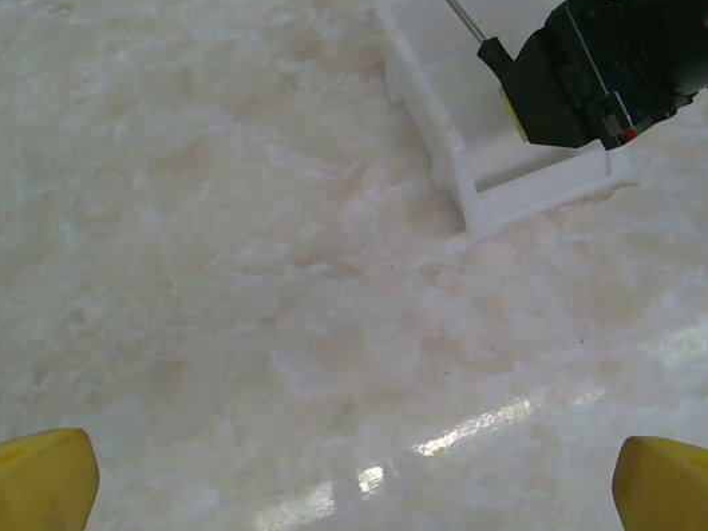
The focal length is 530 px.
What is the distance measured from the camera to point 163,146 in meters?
0.443

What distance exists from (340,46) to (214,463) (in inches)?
13.99

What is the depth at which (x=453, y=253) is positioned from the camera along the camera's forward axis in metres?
0.384

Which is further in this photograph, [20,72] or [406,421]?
[20,72]

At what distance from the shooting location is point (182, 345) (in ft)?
1.234

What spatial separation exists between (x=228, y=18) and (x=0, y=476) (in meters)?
0.498

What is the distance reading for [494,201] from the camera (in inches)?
13.74

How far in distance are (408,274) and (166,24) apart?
33.9 cm

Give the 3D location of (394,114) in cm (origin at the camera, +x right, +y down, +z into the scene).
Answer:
(3.3, -12.4, 43.3)

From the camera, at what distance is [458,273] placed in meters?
0.378

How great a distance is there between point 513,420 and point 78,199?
0.376 metres

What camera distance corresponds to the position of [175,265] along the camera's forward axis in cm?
40.0

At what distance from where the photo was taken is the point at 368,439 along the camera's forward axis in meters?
0.341

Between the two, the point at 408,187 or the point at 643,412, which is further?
the point at 408,187

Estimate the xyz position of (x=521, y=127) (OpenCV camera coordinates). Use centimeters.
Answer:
(9.1, -7.5, 28.6)

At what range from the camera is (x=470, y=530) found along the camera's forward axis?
0.316 m

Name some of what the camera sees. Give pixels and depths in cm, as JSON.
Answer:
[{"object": "table", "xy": [198, 278], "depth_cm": 39.4}]

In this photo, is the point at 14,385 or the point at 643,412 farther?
the point at 14,385
